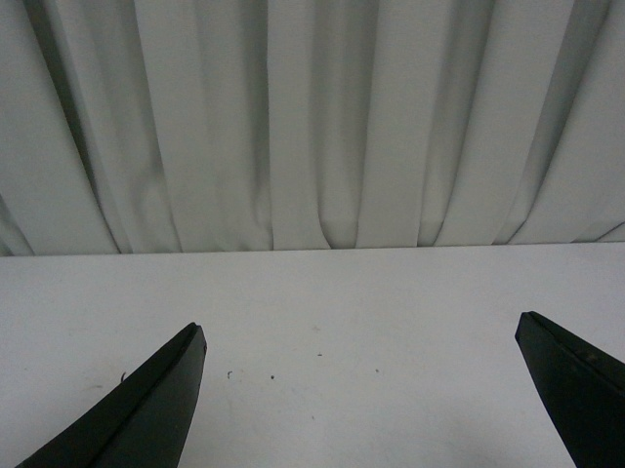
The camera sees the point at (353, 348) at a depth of 44 centimeters.
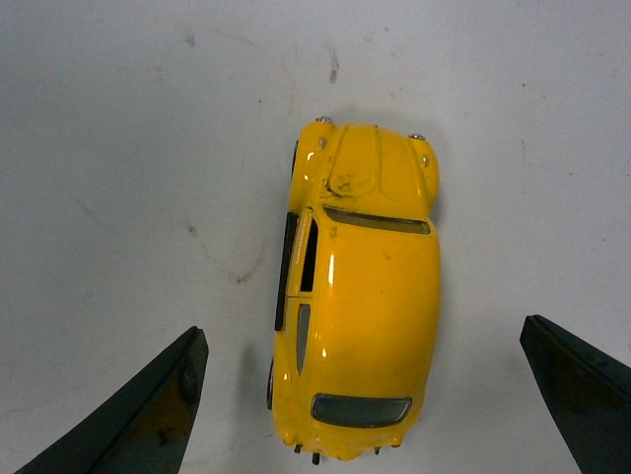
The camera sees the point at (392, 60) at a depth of 16 centimeters.
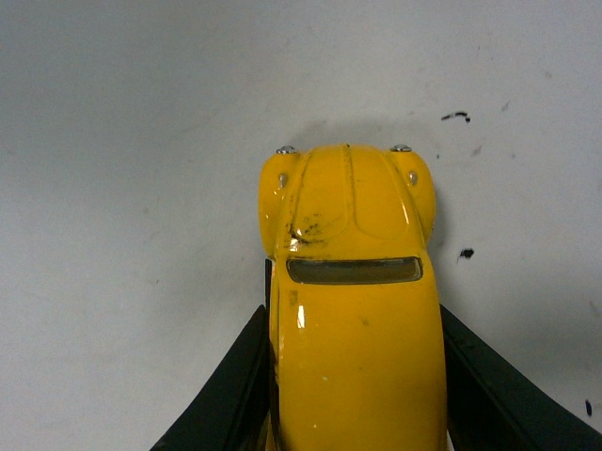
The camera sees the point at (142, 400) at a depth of 11 centimeters.
